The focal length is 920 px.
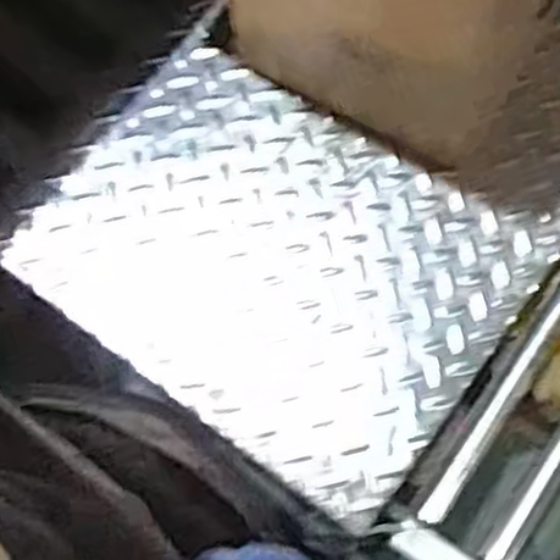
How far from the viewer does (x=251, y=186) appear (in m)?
0.960

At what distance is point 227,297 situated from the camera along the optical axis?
0.937 meters

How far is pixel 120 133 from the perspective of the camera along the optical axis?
97.5 centimetres

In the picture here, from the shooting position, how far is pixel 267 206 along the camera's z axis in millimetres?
955

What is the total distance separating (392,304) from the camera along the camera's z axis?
92.6 centimetres

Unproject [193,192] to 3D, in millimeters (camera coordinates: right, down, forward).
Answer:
(-90, -91, 961)

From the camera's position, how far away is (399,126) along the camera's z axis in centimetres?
96.9

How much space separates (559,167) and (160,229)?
16.65 inches

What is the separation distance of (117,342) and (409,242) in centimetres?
31.3

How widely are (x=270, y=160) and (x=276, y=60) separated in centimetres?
10.8

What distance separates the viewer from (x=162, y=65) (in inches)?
39.35

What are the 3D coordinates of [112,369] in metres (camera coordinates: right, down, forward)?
(-0.167, 0.089, 0.933)

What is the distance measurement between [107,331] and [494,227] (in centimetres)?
41.0

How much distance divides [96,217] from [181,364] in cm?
17.7

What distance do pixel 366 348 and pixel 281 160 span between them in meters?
0.218

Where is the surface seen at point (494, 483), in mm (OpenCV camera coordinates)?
(299, 284, 1272)

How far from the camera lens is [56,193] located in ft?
3.157

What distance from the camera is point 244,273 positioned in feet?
3.091
